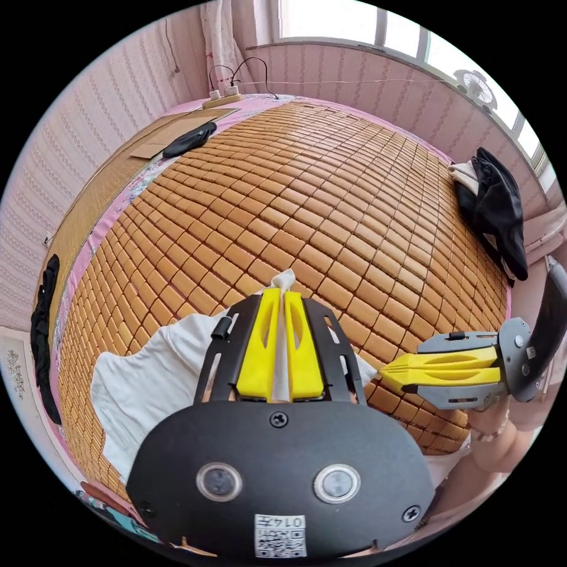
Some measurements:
- What's the 3D distance the surface at column 372, row 258 to the white short sleeve located at column 148, row 378?
- roughly 32.1 centimeters
- what's the real distance the surface at column 366, row 320 to the surface at column 289, row 196
- 19.4 centimeters
- Depth comparison between the surface at column 186, row 245 and the surface at column 354, row 148: which is farther?
- The surface at column 354, row 148 is the more distant one.
- Relative to the camera, is the surface at column 368, row 164 nearer than the surface at column 372, row 258? (Y/N)
- N
- Does the surface at column 366, row 320 or the surface at column 289, row 196 sit farther from the camera?
- That would be the surface at column 289, row 196.
- Next, the distance between the surface at column 354, row 148 and the surface at column 186, row 245.
- About 38.2 centimeters.
- distance camera the white short sleeve located at column 148, row 378
- 14.9 centimeters or so.
- How far back from the lens is the surface at column 244, row 284?
- The camera is 18.2 centimeters from the surface at column 244, row 284.
